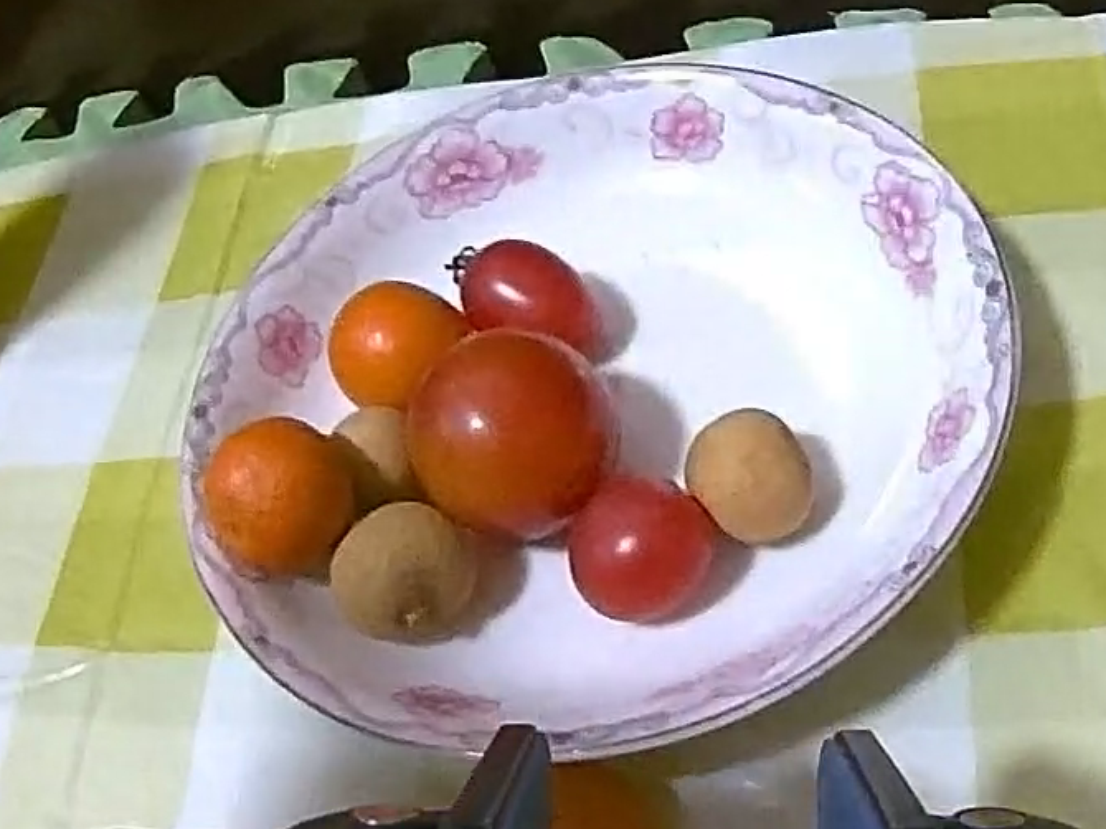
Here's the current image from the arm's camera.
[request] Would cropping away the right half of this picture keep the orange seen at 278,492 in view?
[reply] Yes
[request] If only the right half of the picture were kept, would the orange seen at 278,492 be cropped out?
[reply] Yes
